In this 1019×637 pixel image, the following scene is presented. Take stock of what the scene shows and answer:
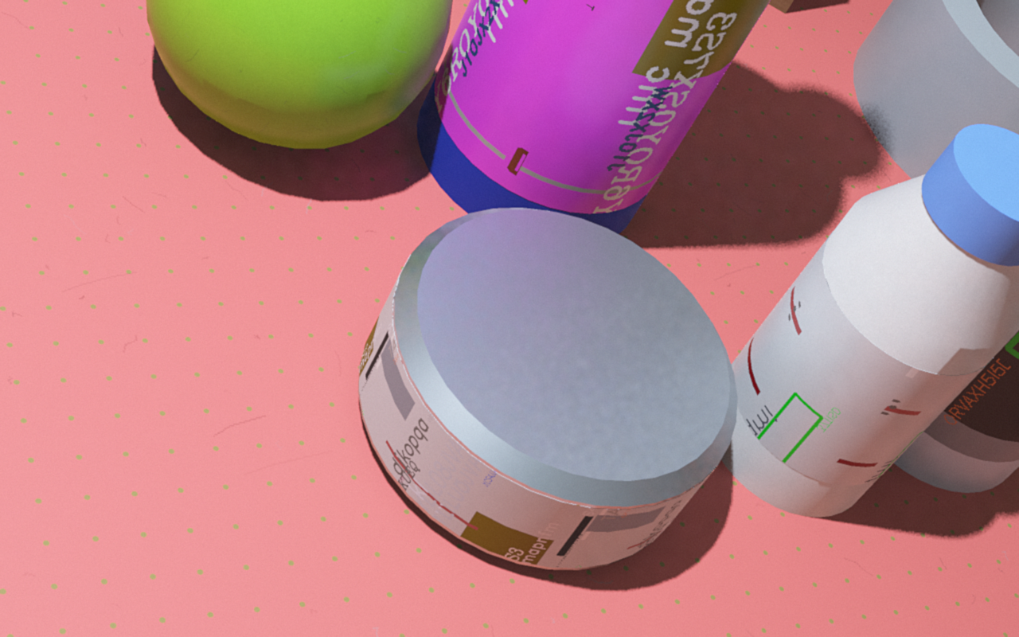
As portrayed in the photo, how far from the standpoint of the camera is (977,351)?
376 millimetres

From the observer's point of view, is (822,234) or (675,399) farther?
(822,234)

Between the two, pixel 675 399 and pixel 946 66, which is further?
pixel 946 66

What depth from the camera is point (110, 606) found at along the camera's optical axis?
0.34m

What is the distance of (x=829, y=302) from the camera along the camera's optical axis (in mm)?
385

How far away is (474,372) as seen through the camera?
0.36m

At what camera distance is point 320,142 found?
1.366 ft

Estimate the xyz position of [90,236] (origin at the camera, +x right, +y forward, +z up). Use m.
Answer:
(-0.098, 0.395, 0.019)

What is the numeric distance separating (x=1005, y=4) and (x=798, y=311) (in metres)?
0.23

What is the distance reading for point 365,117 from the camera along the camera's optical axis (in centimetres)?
40.9

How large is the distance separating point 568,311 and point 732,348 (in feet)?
0.26

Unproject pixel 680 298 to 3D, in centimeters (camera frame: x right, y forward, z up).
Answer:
(4.1, 40.4, 0.5)

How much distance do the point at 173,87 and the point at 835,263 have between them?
17.6 centimetres

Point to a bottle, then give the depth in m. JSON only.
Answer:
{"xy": [881, 330], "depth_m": 0.376}

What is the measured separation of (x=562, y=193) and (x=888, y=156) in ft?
0.48

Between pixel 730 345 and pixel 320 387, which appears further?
pixel 730 345

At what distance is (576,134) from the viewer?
419mm

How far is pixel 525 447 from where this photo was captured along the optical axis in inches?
14.07
